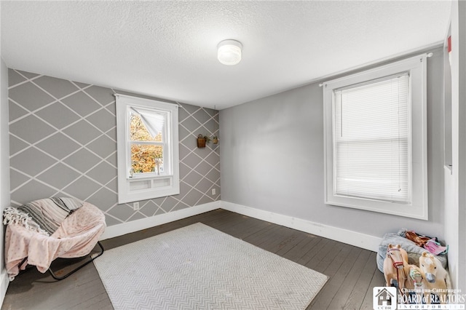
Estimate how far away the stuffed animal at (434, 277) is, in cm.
139.2
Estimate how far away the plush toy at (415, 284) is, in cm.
145.0
